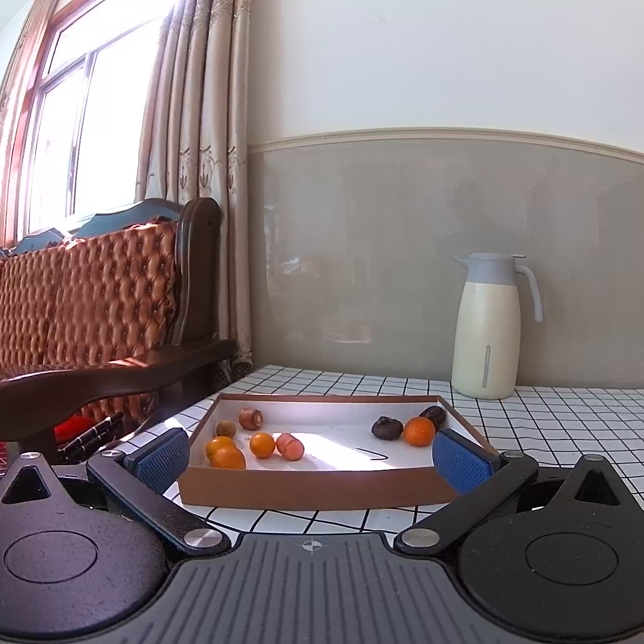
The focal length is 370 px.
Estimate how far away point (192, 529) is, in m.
0.06
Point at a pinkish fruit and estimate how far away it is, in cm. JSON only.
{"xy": [289, 446], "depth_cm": 42.2}
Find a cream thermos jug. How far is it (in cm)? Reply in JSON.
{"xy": [486, 329], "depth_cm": 61.8}
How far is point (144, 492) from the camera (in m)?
0.07
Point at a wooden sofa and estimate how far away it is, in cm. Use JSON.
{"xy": [66, 318], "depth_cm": 85.9}
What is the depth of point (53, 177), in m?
1.34
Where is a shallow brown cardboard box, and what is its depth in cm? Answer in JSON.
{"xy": [313, 488], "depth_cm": 32.8}
